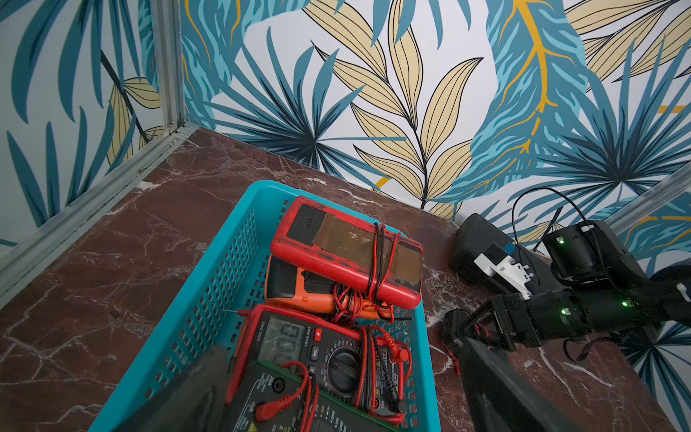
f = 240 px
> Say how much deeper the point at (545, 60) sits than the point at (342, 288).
17.9 cm
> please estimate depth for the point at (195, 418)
7.5 cm
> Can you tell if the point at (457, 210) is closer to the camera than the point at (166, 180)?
No
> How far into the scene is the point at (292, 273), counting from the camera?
29.9 cm
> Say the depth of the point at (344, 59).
49.0 cm
